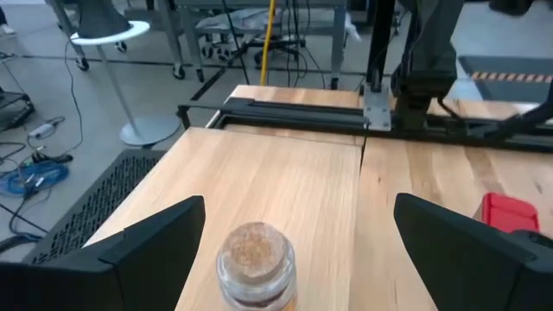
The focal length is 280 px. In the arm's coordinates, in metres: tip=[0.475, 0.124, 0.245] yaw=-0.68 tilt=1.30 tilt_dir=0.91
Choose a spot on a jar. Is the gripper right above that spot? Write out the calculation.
Jar: pixel (255, 264)
Spot straight below the gripper: below the image
Error right in the image ~ -0.023 m
Error up in the image ~ -0.003 m
Image right, in the arm's axes = (cos(yaw), sin(yaw)) = (cos(-0.68), sin(-0.68)) = (0.778, -0.629)
Image up, in the arm's axes = (-sin(yaw), cos(yaw)) = (0.629, 0.778)
Move = error right * image right + error up * image up = -0.023 * (0.778, -0.629) + (-0.003) * (0.629, 0.778) = (-0.020, 0.012) m
Goal = tip + move = (0.475, 0.124) + (-0.020, 0.012) = (0.455, 0.136) m
Distance to move = sqrt((-0.020)**2 + 0.012**2) = 0.023 m
Lined up (within 0.02 m)? 0.023 >= 0.02, so no
